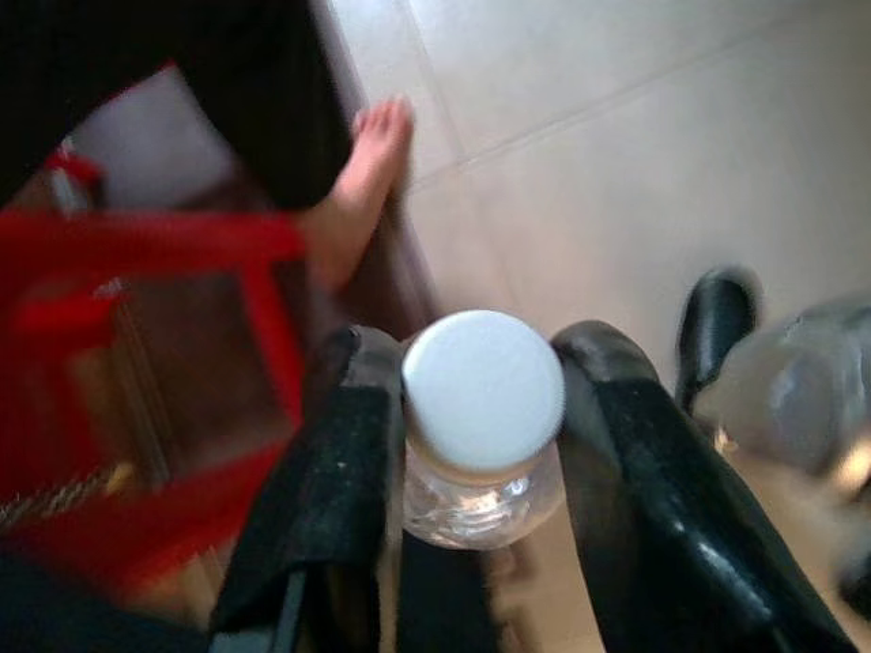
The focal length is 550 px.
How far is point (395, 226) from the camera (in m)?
0.70
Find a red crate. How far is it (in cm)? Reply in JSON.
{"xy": [149, 354], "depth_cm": 81.4}
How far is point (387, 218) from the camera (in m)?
0.70
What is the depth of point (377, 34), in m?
0.69
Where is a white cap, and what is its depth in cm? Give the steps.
Location: (483, 396)
Endpoints: (448, 317), (520, 461)
Apparent span = √((520 − 448)² + (461 − 317)²) = 161 px
Physical span ≈ 2.5 cm
Depth = focal length × physical span ÷ apparent span = 550 × 2.5 ÷ 161 = 8.5 cm
